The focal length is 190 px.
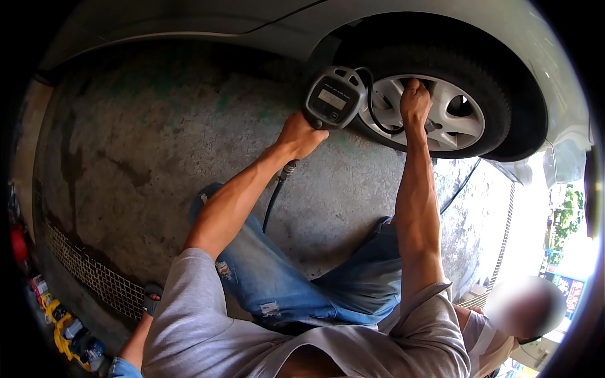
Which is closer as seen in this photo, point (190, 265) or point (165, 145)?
point (190, 265)

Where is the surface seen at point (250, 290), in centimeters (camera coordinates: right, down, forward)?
(-11.3, 20.6, 36.6)

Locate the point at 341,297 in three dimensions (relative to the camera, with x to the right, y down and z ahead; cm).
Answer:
(9.1, 25.3, 41.7)

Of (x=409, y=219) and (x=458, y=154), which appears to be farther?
(x=458, y=154)

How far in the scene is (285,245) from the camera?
0.701m

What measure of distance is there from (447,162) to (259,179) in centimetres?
104.0

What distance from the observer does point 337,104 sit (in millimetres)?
309

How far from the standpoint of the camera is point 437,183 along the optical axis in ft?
2.788

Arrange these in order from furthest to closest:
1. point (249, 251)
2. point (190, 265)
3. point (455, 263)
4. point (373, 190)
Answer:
point (455, 263)
point (373, 190)
point (249, 251)
point (190, 265)

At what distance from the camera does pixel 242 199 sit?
325 millimetres

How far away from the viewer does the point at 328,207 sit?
72.7cm

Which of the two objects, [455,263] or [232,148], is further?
[455,263]

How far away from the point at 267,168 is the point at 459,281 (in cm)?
155.3

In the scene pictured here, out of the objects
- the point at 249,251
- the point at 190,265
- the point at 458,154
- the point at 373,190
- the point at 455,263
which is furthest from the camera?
the point at 455,263

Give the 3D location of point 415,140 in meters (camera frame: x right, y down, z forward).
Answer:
(0.218, -0.104, 0.322)

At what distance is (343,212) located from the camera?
2.441ft

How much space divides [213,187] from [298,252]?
43.7 cm

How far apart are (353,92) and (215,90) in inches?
22.07

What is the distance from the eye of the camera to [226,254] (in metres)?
0.365

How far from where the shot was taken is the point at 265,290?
37.1cm

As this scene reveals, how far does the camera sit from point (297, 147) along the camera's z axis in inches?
14.08

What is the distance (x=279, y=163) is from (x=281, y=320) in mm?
334

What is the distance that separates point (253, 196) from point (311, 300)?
0.269 metres
